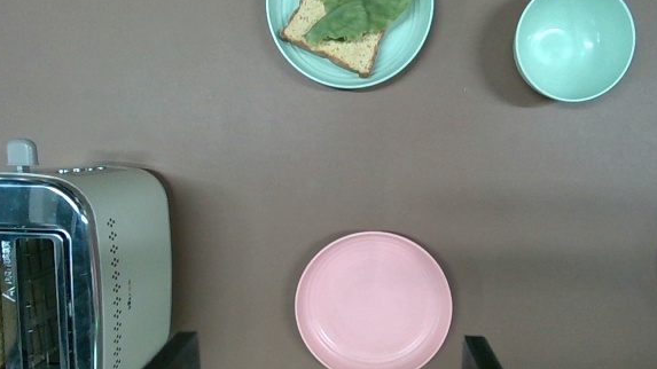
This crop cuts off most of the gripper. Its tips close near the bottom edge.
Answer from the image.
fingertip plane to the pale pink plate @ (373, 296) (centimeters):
40.7
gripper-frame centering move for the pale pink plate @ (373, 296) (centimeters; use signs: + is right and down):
[+2.7, +11.0]
